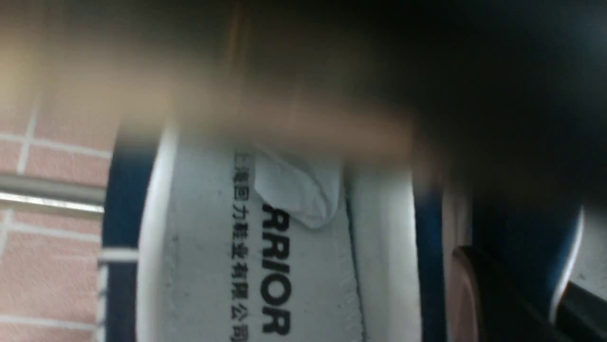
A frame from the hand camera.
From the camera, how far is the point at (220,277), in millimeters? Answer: 121 mm
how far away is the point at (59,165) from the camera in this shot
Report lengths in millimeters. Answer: 205 mm
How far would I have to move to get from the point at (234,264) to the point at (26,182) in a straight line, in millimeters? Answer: 72 mm
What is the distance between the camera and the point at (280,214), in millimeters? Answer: 129 mm
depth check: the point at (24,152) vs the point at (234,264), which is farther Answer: The point at (24,152)
